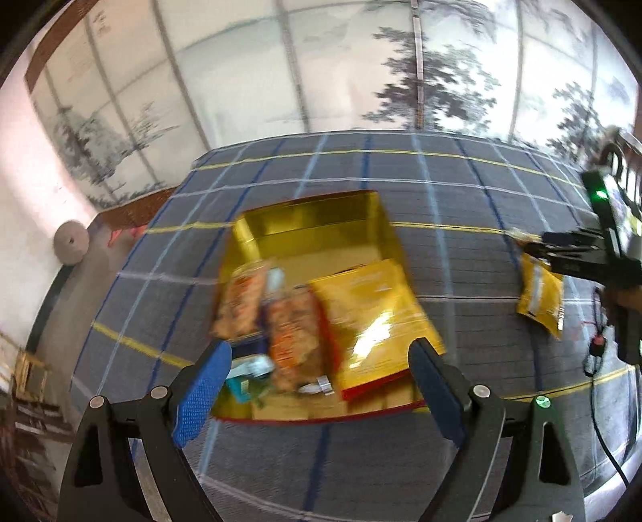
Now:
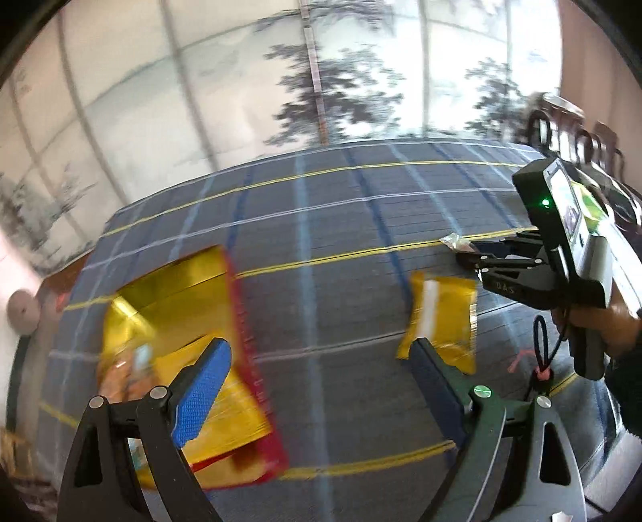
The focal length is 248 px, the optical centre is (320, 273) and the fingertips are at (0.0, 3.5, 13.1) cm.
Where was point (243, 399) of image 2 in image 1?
[422, 319]
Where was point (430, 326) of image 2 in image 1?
[538, 297]
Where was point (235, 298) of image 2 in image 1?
[396, 238]
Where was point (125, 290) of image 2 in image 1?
[251, 213]
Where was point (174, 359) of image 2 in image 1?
[334, 281]
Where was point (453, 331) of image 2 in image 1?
[550, 306]
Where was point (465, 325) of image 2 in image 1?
[557, 305]
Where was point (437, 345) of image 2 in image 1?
[541, 312]
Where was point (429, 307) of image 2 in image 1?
[536, 284]
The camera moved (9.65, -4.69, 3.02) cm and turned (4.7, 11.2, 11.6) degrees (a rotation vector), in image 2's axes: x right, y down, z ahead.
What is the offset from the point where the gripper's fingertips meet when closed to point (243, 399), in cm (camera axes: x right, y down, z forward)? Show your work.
In image 1: (422, 319)
Lens distortion: too large to triangulate
Depth ≈ 13.9 cm
Right of the camera ≈ -4.9 cm
Down from the camera ≈ 8.1 cm
Offset = (right, down, depth) - fingertips = (-4.9, 8.1, 13.9) - (0.0, 3.5, 13.1) = (-4.9, 4.6, 0.8) cm
Between the fingers? no
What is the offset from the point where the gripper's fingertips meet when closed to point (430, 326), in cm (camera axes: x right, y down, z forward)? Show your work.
In image 1: (538, 297)
Lens distortion: too large to triangulate
Depth ≈ 19.2 cm
Right of the camera ≈ 9.4 cm
Down from the camera ≈ 4.5 cm
Offset = (right, down, depth) - fingertips = (9.4, 4.5, 19.2) - (0.0, 3.5, 13.1) = (9.4, 1.0, 6.1) cm
Between the fingers? no
